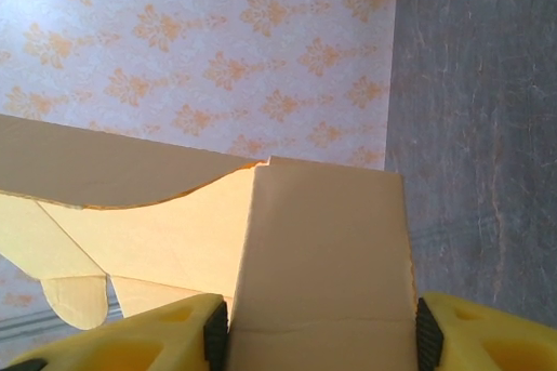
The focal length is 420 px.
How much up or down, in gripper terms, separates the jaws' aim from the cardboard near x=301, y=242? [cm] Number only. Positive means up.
+1.2
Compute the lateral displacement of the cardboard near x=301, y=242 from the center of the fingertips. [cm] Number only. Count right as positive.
-0.5
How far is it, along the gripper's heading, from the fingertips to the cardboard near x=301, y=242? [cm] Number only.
0.9
